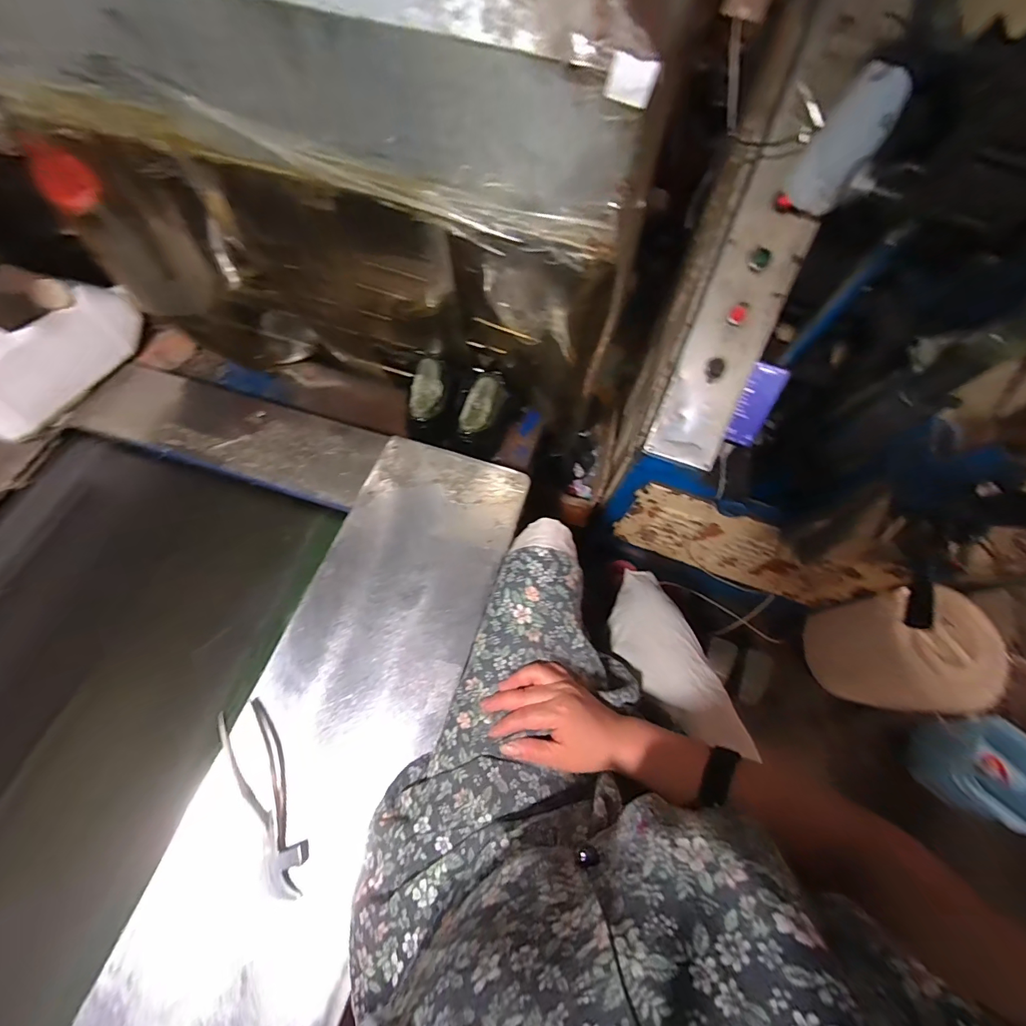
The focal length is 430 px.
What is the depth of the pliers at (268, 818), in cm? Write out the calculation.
Edges: (222, 713), (292, 899)
Real span parallel to the image plane: about 20.7 cm
Span in the image = sqrt((292 - 222)^2 + (899 - 713)^2) = 199 px
Distance from the camera = focal length * real span / span in the image = 430 * 20.7 / 199 = 44.7 cm
